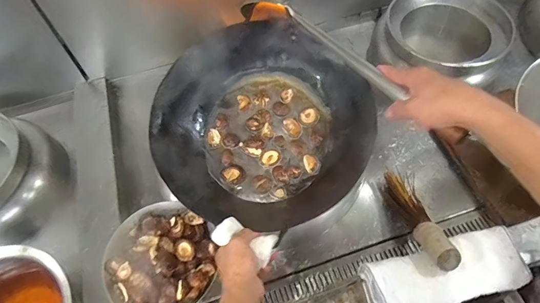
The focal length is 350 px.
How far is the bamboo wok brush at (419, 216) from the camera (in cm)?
76.9
